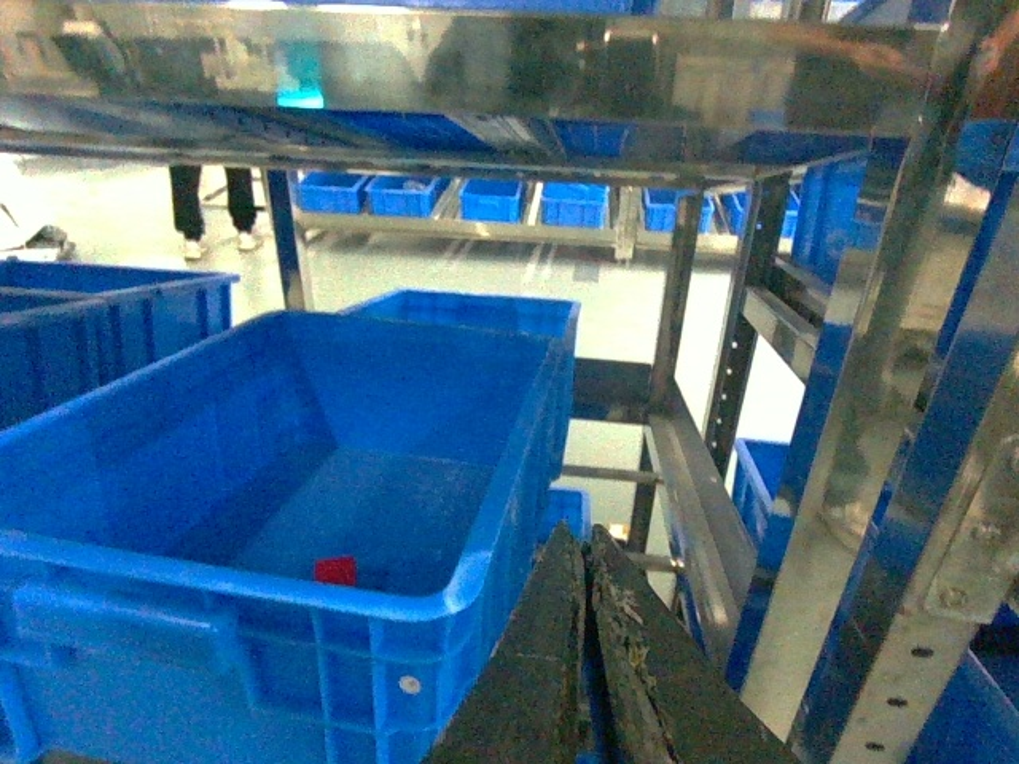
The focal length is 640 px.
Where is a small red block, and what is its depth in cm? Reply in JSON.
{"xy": [336, 569], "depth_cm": 50.9}
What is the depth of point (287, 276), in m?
1.10
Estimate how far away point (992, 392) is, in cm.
31.1
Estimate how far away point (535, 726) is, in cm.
6.4
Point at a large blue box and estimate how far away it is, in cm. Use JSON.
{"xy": [478, 526], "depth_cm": 33.1}
